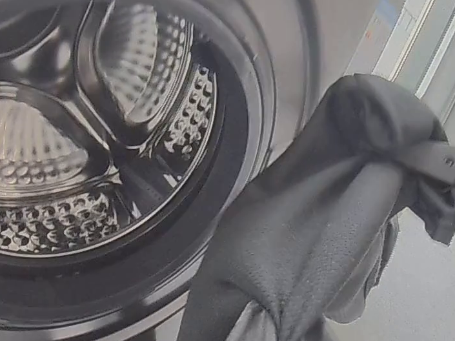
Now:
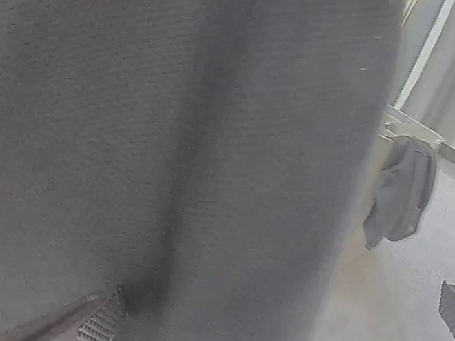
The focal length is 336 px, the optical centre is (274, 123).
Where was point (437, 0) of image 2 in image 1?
[427, 56]
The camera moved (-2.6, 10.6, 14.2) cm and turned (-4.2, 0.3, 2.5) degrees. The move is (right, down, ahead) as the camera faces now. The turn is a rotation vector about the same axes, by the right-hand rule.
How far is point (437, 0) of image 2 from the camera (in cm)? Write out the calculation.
Match in image 1: (427, 56)
Lens distortion: too large to triangulate
Depth ≈ 164.2 cm
